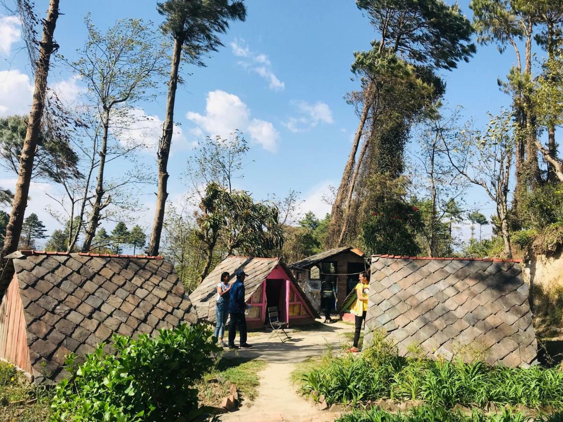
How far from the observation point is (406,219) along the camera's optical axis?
19688 millimetres

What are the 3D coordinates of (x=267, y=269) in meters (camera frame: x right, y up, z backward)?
(-0.45, -1.82, -12.70)

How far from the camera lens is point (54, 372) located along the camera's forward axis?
5.45 metres

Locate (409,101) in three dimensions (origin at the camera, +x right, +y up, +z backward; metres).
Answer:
(7.00, 6.01, -22.33)

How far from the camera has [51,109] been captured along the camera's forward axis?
9031mm

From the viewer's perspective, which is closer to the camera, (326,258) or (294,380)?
(294,380)

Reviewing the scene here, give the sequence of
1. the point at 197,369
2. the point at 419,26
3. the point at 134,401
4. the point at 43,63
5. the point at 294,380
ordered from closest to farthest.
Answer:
1. the point at 134,401
2. the point at 197,369
3. the point at 294,380
4. the point at 43,63
5. the point at 419,26

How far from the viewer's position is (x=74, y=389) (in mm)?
4246

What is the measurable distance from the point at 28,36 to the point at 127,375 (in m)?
8.80

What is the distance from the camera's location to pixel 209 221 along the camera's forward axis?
18.1 m

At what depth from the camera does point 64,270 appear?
659 centimetres

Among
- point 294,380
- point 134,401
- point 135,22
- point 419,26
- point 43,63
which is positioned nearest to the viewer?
point 134,401

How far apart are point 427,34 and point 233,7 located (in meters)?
12.0

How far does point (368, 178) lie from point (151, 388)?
19.3 meters

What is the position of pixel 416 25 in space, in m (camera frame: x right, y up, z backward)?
(7.39, 10.13, -22.27)

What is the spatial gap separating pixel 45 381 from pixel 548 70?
20.1 m

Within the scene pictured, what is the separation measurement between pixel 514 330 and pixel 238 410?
5.02 m

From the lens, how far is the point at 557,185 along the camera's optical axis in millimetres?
16297

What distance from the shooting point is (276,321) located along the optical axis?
12.1 m

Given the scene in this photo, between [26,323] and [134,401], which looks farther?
[26,323]

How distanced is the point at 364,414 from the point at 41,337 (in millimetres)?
4426

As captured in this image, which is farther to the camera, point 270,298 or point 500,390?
point 270,298

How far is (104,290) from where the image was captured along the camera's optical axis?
6.73 m
